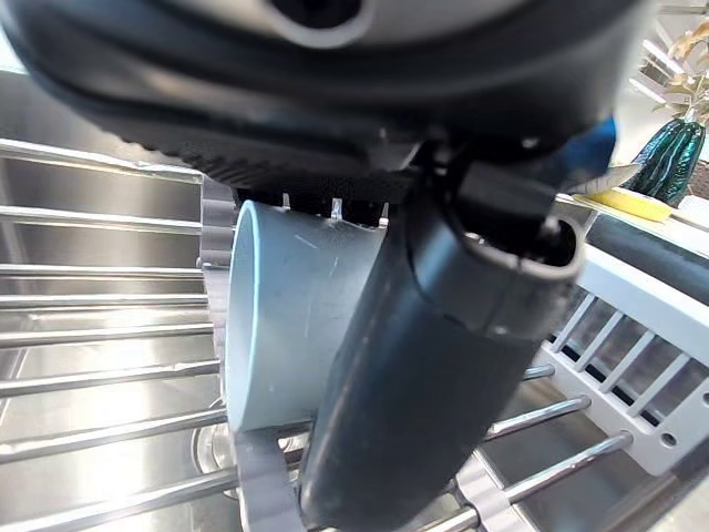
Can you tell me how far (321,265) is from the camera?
0.310 ft

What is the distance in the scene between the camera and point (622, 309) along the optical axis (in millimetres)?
222

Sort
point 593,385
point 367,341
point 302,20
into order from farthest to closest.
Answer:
1. point 593,385
2. point 367,341
3. point 302,20

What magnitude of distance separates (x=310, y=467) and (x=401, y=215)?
62 millimetres

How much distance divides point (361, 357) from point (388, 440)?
0.75 inches

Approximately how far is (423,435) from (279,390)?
47 millimetres

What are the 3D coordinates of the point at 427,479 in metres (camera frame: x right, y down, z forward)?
(0.012, 0.043, 0.072)

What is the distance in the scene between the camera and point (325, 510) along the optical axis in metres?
0.080

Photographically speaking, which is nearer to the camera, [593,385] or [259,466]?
[259,466]

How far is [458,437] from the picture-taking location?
0.217ft

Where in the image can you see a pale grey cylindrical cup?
(291, 320)

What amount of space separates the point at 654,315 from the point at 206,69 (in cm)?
25.9

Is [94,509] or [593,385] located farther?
[593,385]

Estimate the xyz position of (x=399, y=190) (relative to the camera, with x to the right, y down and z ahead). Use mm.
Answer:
(6, -19, 70)

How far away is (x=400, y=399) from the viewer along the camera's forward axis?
6.1cm

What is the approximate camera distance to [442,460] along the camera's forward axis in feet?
0.227

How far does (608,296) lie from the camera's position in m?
0.228

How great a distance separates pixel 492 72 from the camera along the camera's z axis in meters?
0.043
